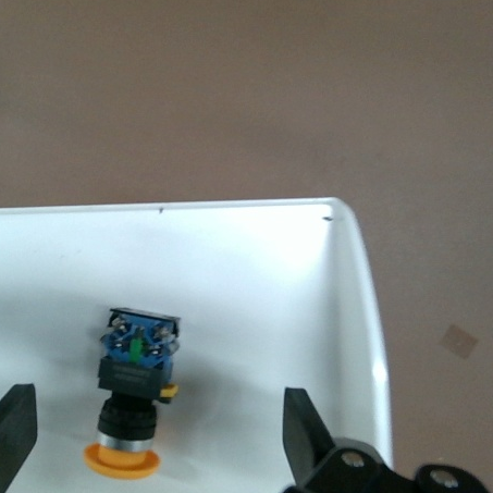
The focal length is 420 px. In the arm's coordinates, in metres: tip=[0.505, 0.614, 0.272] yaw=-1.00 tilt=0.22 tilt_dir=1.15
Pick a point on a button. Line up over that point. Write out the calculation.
Button: at (132, 391)
Spot straight below the gripper: (186, 358)
Gap right in the picture ≈ -0.023 m
Gap up in the picture ≈ -0.010 m
Picture right, in the arm's axes = (cos(yaw), sin(yaw)) = (cos(-1.00), sin(-1.00)) = (0.540, -0.841)
Picture up, in the arm's axes = (-sin(yaw), cos(yaw)) = (0.841, 0.540)
Move = gap right * picture right + gap up * picture up = -0.023 * (0.540, -0.841) + (-0.010) * (0.841, 0.540) = (-0.021, 0.014) m
New position = tip + move = (0.505, 0.614) + (-0.021, 0.014) = (0.484, 0.628) m
Length of the move = sqrt((-0.021)^2 + 0.014^2) = 0.025 m
Lined up to begin with (within 0.02 m)? 0.025 >= 0.02, so no
